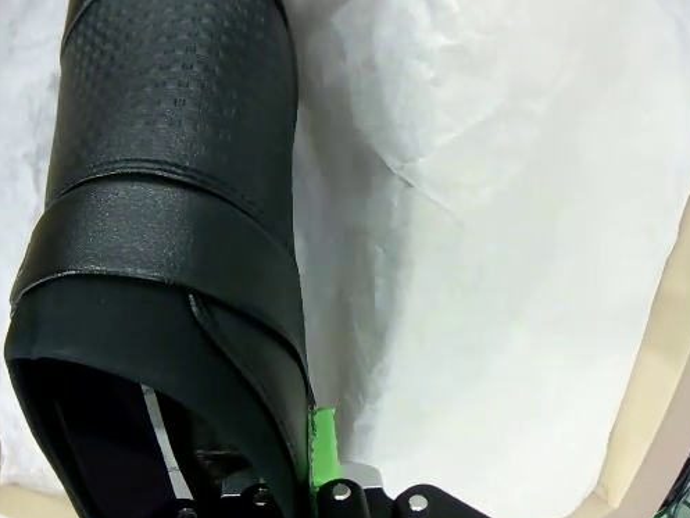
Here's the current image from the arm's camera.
direct distance the tissue at pixel <503, 239>–the point at <2, 508> (inches): 12
viewer distance to the point at <636, 14> (inches): 7
distance from the point at <636, 14> to the point at <229, 90> (inches): 7
the tissue at pixel <503, 239> depth (inches): 7
range to the point at <267, 450> (inches): 4
direct distance the point at <275, 110>–the point at <50, 20> (inches): 6
the point at <229, 90> camera range (inches): 4
